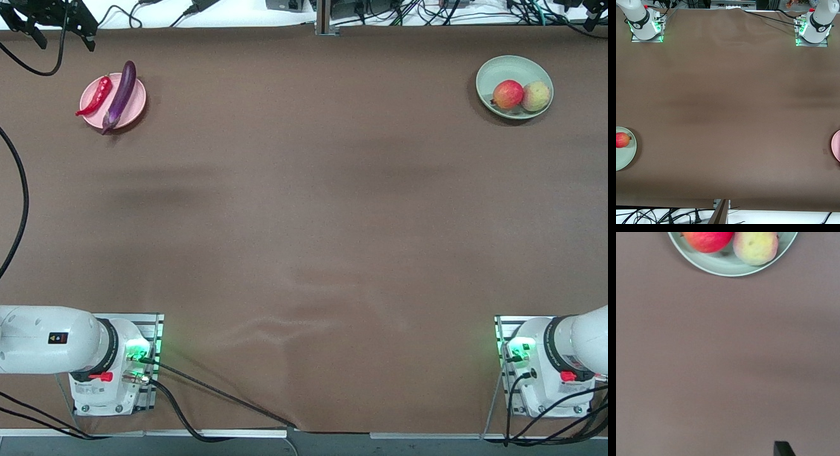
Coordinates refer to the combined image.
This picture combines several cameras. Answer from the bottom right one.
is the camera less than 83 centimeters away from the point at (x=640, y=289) Yes.
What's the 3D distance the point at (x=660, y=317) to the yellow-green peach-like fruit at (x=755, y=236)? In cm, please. 22.7
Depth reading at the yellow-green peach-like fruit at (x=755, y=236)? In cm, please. 42.4
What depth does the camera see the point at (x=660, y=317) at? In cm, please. 53.2
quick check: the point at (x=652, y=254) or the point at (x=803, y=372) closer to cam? point at (x=652, y=254)
